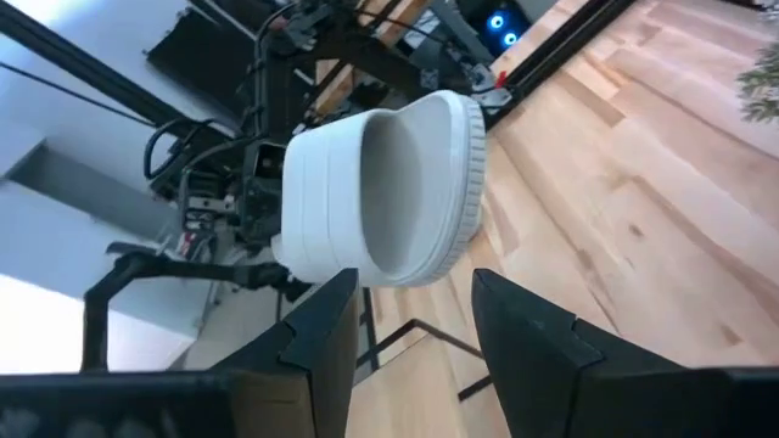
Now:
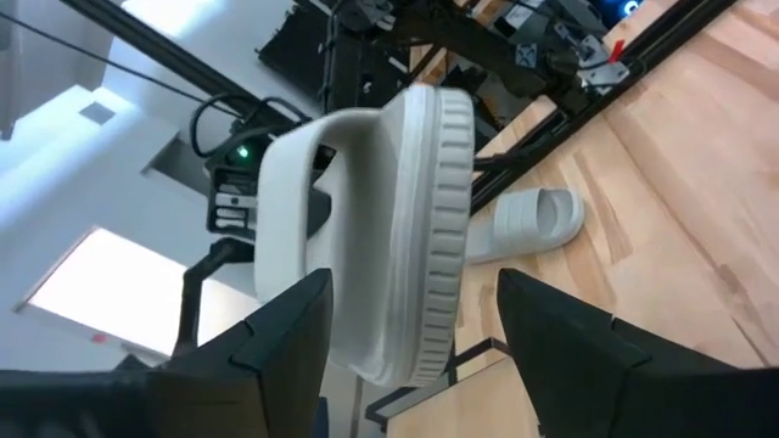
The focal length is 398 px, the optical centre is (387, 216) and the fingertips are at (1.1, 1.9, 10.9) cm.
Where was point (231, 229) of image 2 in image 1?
[197, 230]
